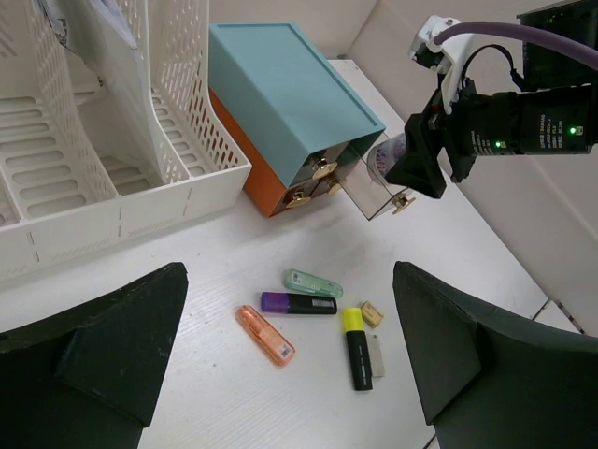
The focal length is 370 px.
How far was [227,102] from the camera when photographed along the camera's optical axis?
495mm

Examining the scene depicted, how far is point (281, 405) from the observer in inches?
16.00

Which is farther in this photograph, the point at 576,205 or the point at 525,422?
the point at 576,205

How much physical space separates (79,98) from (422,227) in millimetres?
586

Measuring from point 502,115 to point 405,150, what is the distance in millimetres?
114

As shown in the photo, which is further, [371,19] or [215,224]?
[371,19]

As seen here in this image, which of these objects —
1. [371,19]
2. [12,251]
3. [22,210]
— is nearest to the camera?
[12,251]

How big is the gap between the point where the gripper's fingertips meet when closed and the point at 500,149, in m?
0.278

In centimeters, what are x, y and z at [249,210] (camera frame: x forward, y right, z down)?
(53.1, -7.5, -2.9)

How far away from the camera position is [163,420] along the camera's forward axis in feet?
1.160

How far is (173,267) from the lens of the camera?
0.447ft

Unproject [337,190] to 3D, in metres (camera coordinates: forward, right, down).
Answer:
(0.582, 0.057, -0.063)

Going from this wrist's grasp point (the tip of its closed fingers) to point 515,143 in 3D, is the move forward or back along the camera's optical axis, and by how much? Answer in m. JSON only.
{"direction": "forward", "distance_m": 0.173}

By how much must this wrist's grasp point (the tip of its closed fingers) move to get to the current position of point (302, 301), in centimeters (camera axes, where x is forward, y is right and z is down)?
(32.1, 0.7, 7.6)

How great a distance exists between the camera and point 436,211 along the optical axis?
28.34 inches

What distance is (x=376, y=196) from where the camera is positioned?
484 millimetres

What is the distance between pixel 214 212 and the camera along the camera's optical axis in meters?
0.502

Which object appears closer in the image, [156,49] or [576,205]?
[156,49]

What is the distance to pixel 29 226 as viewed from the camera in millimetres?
316

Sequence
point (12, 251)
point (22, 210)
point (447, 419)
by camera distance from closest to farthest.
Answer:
point (447, 419), point (12, 251), point (22, 210)

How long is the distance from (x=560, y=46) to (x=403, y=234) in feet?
1.327

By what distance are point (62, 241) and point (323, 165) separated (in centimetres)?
30.4

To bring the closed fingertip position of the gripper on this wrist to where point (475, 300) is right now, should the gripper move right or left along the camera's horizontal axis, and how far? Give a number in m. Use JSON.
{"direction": "right", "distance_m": 0.053}

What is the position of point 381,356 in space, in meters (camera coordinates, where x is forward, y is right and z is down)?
(0.481, 0.106, 0.168)

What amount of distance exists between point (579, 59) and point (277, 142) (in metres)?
0.300

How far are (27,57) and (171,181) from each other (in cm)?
22.6

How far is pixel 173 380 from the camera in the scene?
37.5 cm
